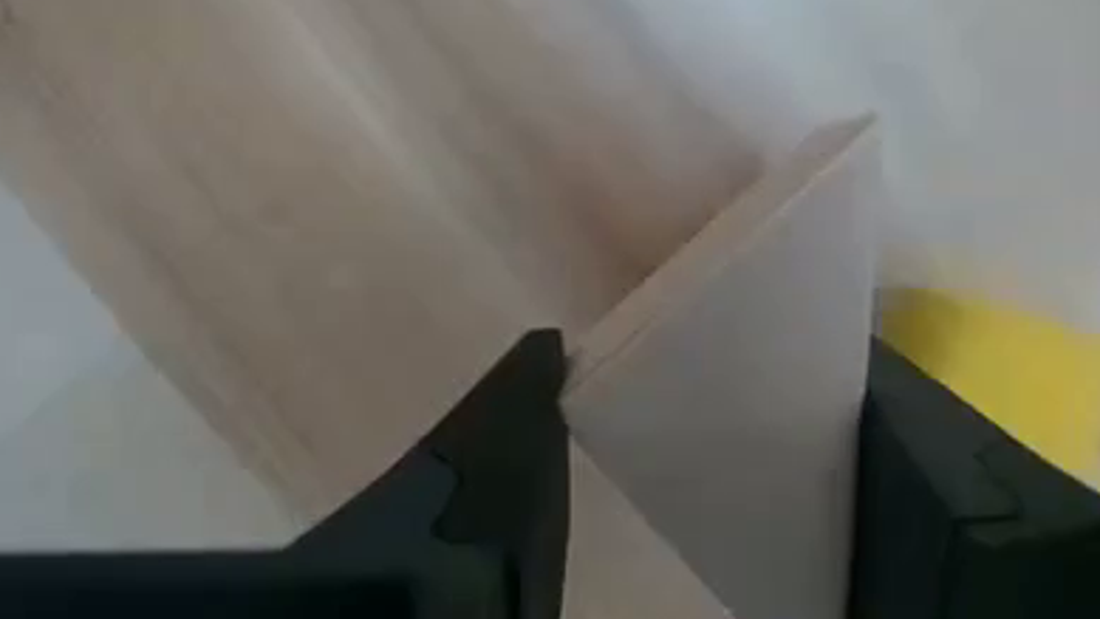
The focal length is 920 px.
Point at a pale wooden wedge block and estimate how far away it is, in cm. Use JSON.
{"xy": [719, 368], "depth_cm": 8.1}
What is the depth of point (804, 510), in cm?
8.2
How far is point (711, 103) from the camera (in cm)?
12.6
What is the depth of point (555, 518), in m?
0.09
